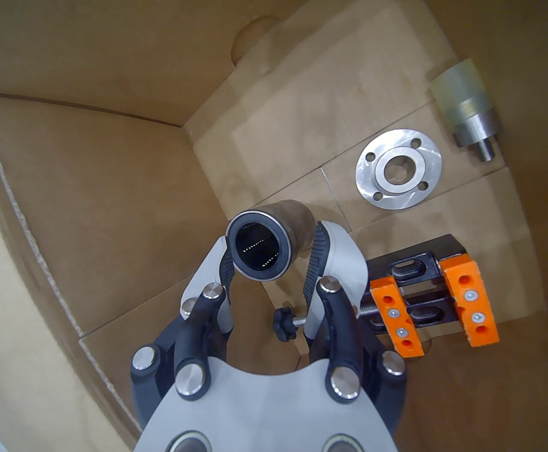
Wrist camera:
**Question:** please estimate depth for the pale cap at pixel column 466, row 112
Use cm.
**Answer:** The pale cap at pixel column 466, row 112 sits about 11.6 cm away.

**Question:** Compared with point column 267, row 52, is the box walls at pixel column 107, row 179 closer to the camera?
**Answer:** yes

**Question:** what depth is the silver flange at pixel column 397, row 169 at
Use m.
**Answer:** Its depth is about 0.157 m.

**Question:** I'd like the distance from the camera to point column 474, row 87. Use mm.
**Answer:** I'd say 107 mm.

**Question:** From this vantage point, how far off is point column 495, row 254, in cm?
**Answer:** Roughly 14.5 cm from the viewpoint.

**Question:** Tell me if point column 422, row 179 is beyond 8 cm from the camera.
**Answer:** yes

